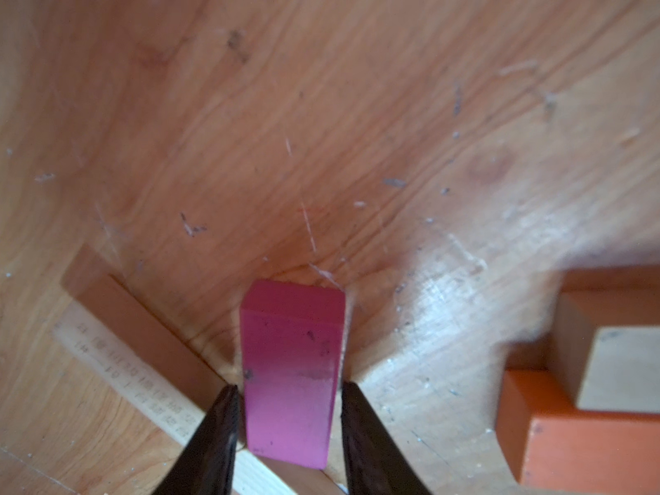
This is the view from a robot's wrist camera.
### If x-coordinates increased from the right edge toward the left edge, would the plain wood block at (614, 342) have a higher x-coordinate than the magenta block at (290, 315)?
no

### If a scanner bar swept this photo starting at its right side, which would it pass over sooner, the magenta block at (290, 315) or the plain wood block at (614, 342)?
the plain wood block

